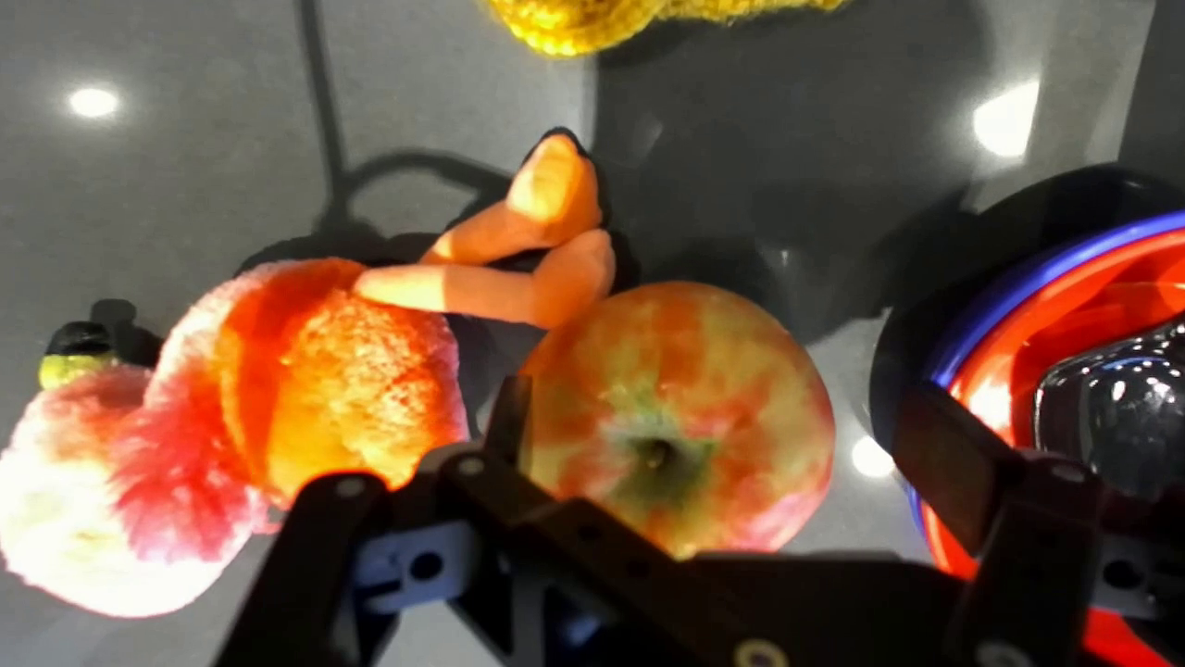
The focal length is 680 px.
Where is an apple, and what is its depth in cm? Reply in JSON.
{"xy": [680, 422], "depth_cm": 16.4}
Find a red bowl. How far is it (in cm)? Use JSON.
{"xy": [1116, 297], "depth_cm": 19.5}
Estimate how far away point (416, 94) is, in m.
0.22
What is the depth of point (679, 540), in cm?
16.6
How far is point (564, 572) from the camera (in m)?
0.09
